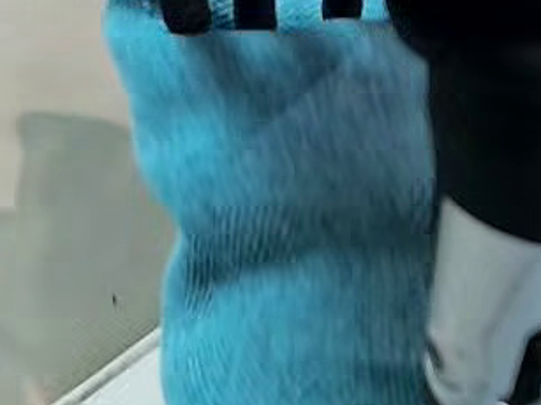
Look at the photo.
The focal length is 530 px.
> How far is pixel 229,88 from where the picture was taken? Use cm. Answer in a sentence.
From where the picture was taken, pixel 229,88 is about 14.2 centimeters away.
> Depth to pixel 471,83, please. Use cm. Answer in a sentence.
Looking through the camera, pixel 471,83 is about 5.8 centimeters away.
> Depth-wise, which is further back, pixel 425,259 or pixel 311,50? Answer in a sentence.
Comparing pixel 425,259 with pixel 311,50, the object at greater depth is pixel 311,50.
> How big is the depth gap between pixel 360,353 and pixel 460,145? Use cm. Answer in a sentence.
The depth gap between pixel 460,145 and the farther pixel 360,353 is 4.6 centimeters.
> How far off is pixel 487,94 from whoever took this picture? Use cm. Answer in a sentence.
Pixel 487,94 appears at a camera distance of 5.7 centimeters.
